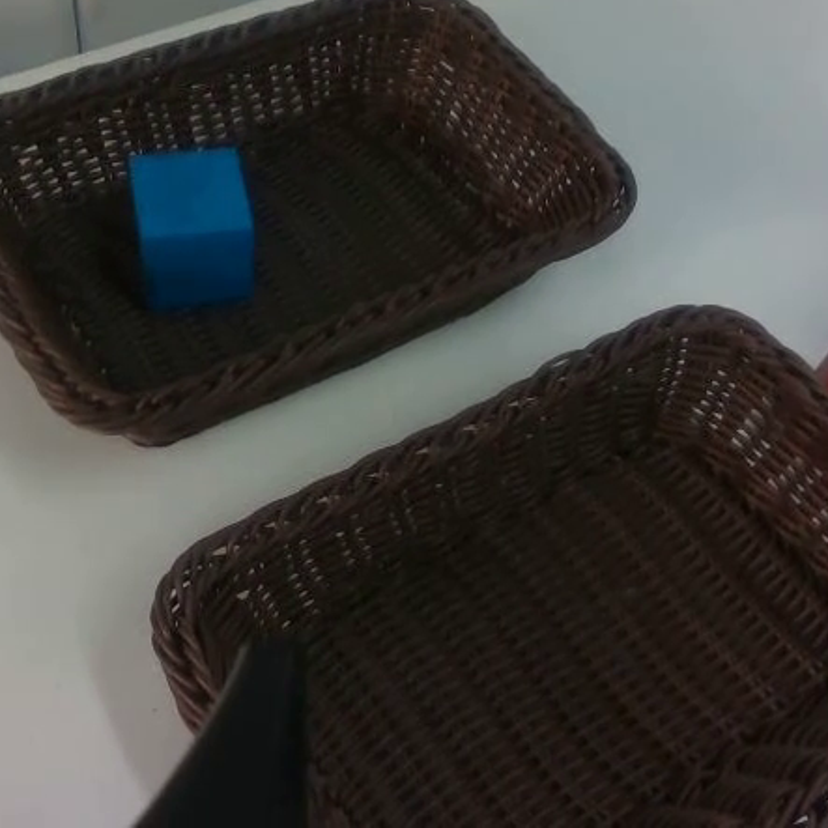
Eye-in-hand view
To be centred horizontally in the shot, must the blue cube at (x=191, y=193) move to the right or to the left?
right
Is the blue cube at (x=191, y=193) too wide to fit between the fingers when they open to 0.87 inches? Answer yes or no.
Yes
